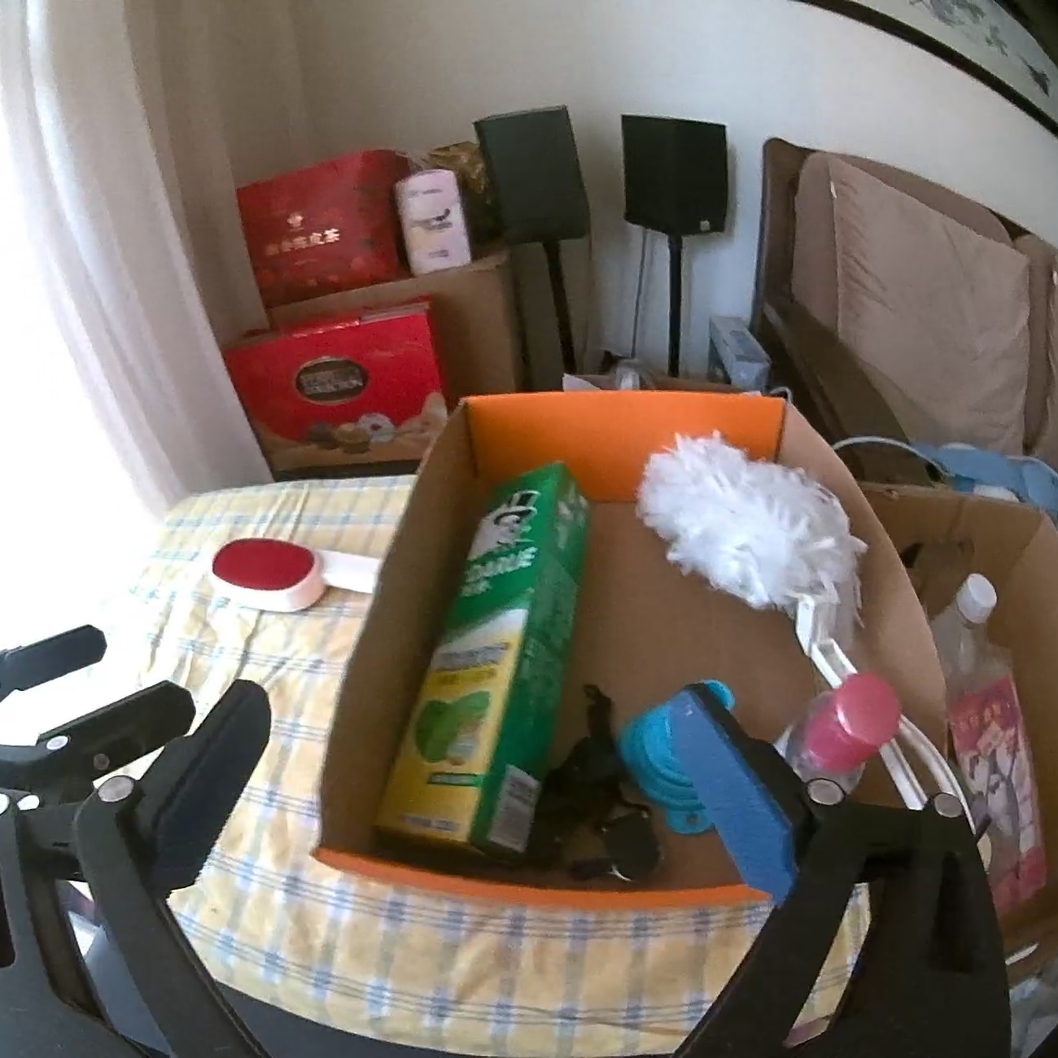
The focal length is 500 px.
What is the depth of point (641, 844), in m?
0.193
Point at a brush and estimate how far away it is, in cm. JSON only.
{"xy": [276, 574], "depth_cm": 34.4}
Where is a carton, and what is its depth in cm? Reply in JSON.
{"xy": [508, 652], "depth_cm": 22.6}
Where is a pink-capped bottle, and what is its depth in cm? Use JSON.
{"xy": [850, 725], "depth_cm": 11.4}
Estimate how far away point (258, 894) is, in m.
0.202
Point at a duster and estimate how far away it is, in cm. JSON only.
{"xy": [744, 522], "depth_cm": 21.0}
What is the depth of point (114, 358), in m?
0.429
